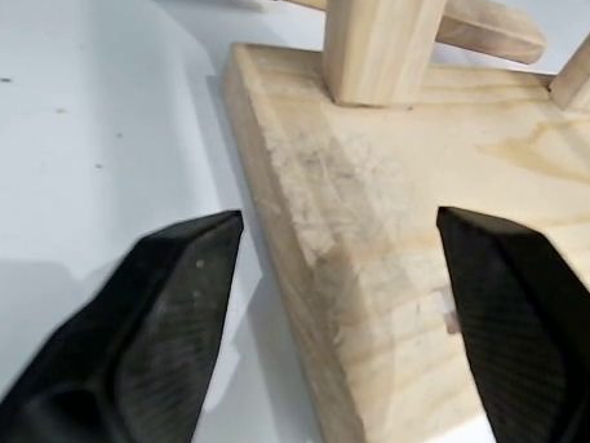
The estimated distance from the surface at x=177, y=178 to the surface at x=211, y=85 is five centimetres.
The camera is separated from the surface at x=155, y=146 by fourteen centimetres.
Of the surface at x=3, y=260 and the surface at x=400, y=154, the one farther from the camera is the surface at x=400, y=154.
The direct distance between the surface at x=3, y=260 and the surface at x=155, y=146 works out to five centimetres.
